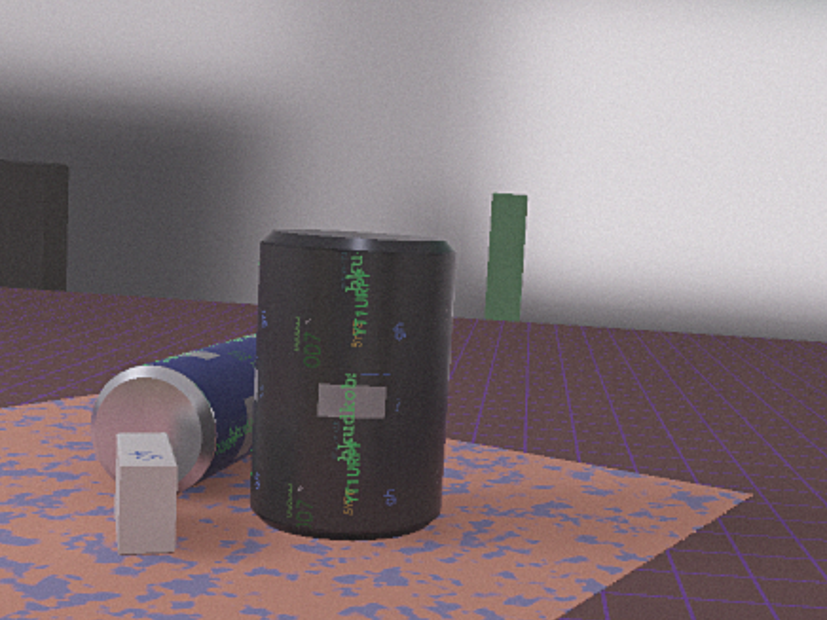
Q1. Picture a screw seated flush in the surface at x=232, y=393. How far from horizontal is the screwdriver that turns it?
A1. 31 degrees

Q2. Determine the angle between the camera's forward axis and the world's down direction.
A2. 84 degrees

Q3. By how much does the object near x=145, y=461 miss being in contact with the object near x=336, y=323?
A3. 30mm

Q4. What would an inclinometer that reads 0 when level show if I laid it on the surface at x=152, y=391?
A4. 90 degrees

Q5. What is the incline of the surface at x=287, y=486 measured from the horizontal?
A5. 90 degrees

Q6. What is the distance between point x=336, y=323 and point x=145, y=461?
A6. 80mm

